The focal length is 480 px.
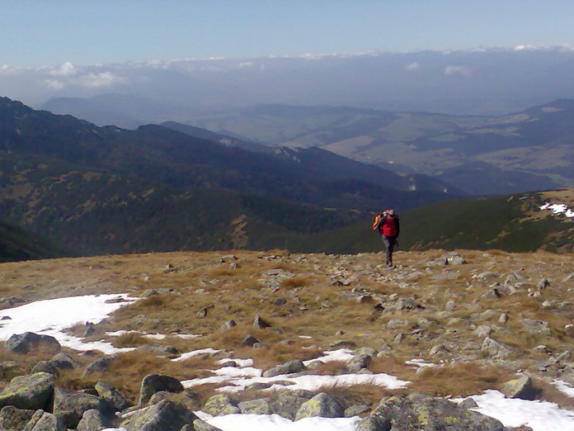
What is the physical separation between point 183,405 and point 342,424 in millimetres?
3261

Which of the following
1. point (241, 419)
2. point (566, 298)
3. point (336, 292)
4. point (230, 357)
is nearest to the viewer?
point (241, 419)

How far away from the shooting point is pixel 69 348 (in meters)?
15.3

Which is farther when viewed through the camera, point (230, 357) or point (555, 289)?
point (555, 289)

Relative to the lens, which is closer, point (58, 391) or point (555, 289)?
point (58, 391)

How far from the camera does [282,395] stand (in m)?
10.6

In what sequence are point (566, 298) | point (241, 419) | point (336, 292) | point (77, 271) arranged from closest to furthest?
point (241, 419) < point (566, 298) < point (336, 292) < point (77, 271)

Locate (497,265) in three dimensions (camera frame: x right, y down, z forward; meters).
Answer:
(10.45, 2.51, 23.22)

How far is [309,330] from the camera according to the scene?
53.6 feet

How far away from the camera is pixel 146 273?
27108 millimetres

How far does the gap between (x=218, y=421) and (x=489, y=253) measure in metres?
23.6

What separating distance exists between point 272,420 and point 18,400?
5038 mm

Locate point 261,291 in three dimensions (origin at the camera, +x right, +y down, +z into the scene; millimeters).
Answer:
(-1093, 3390, 21249)

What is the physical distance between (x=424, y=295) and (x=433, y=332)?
13.4 ft

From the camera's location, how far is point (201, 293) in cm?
2159

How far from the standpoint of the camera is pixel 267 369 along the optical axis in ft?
42.1

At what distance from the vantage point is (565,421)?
8862mm

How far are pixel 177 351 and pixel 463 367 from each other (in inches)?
329

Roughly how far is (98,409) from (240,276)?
1498cm

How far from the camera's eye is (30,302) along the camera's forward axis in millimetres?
21483

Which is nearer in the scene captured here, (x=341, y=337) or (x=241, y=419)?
(x=241, y=419)

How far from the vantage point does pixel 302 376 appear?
39.2 ft

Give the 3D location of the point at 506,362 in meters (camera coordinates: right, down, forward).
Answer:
(5.74, 3.84, 12.08)
